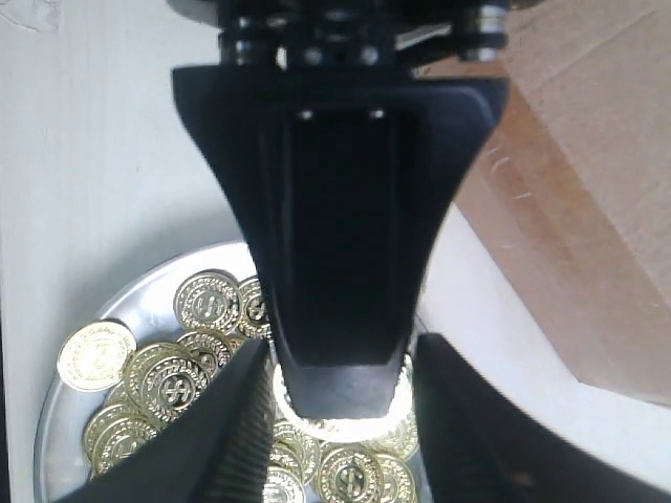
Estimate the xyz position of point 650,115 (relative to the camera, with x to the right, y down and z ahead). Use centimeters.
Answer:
(12.5, -4.6, 20.6)

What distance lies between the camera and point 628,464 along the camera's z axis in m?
0.298

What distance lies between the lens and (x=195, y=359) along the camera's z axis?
0.265m

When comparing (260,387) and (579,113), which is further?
(579,113)

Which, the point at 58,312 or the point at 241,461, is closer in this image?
the point at 241,461

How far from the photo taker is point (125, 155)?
0.277 metres

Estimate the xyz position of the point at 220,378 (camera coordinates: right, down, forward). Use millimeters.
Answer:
(-21, 28, 97)

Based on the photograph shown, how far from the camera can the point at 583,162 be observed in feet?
0.654

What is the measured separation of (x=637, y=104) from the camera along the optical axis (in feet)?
0.675

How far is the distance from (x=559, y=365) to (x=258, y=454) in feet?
0.814

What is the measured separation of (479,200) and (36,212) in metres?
0.229

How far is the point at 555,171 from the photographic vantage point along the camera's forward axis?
0.678 feet

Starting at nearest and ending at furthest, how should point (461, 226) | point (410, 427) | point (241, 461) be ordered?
1. point (241, 461)
2. point (410, 427)
3. point (461, 226)

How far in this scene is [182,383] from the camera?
0.855 ft

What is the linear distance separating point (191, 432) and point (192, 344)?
197 millimetres

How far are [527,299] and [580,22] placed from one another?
14.8cm

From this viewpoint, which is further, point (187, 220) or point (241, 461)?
point (187, 220)

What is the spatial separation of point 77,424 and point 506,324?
23.2 cm

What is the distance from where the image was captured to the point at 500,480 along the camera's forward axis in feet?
0.212

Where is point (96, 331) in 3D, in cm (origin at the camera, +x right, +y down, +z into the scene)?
(-11.4, 4.8, 25.0)

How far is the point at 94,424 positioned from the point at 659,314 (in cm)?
25.4

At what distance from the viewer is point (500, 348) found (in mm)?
296

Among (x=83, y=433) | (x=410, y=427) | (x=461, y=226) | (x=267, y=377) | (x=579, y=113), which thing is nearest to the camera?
(x=267, y=377)
